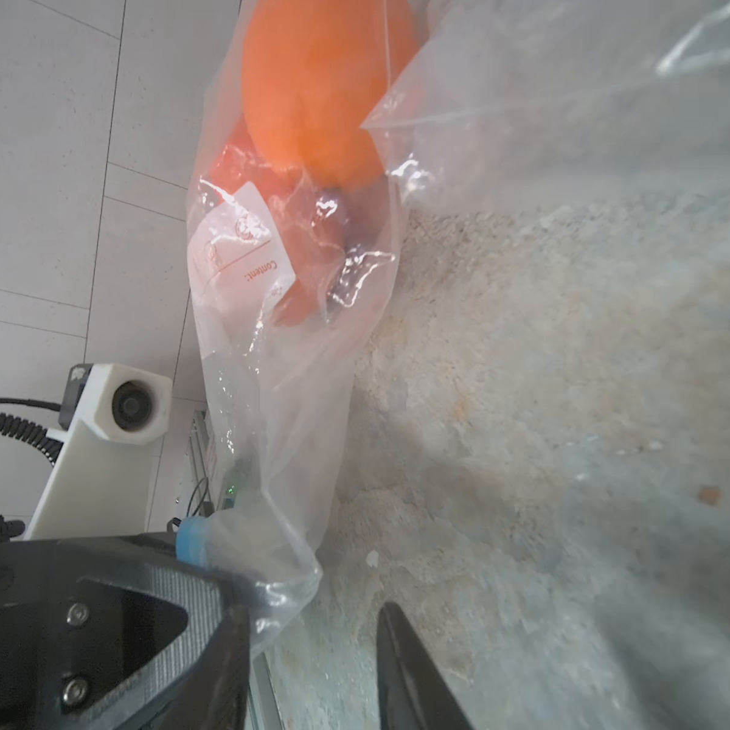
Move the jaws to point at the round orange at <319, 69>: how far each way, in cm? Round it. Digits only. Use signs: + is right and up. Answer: +0, +11
